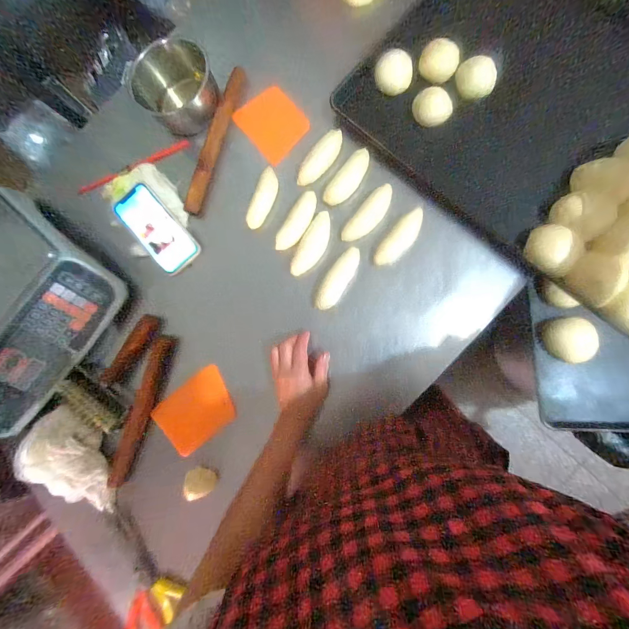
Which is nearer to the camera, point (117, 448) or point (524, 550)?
point (524, 550)

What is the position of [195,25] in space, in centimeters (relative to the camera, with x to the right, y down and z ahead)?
(-39.9, -98.1, 105.2)

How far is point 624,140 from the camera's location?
41.8 centimetres

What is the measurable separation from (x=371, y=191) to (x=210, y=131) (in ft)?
0.994

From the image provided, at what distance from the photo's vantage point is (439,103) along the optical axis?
18.79 inches

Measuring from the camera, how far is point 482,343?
0.703 meters

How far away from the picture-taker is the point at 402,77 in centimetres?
50.3

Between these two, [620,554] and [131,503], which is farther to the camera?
[131,503]

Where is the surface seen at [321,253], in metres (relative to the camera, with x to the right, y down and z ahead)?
(0.014, -0.101, 0.504)

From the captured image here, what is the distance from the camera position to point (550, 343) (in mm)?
648

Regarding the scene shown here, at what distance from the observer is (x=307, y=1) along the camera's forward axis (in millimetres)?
1086

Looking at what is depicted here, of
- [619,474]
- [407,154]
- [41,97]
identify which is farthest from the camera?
[41,97]

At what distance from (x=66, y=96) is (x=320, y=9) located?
0.985 meters

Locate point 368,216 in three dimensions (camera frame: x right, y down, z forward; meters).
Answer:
(0.089, -0.160, 0.496)

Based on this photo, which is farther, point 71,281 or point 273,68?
point 273,68

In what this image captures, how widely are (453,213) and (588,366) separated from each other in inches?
18.60

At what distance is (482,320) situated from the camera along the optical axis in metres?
0.450

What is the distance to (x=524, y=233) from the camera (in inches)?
17.40

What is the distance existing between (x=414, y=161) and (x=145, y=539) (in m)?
0.734

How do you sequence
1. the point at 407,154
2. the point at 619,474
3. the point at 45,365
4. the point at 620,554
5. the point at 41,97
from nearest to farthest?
1. the point at 620,554
2. the point at 407,154
3. the point at 45,365
4. the point at 619,474
5. the point at 41,97

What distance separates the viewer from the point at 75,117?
4.062 feet

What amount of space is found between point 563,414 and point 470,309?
407 mm

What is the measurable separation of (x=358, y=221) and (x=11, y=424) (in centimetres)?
66.6
